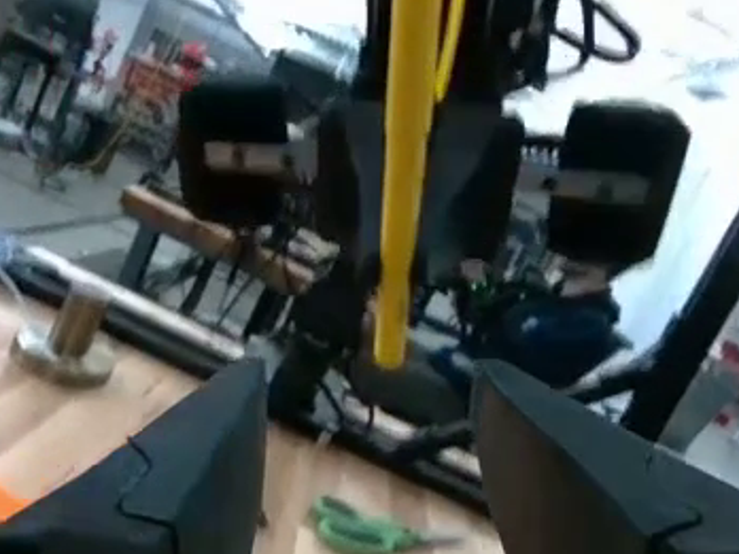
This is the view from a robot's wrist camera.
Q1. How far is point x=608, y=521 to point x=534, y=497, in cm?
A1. About 1.7 cm.

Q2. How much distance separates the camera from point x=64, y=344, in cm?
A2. Around 62.6 cm.

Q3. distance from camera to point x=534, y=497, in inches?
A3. I'd say 3.3 in.

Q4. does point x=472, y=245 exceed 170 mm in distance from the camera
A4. Yes.

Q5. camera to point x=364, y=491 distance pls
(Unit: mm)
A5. Point x=364, y=491 sits about 700 mm away.

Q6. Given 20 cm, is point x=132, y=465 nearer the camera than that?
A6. Yes.

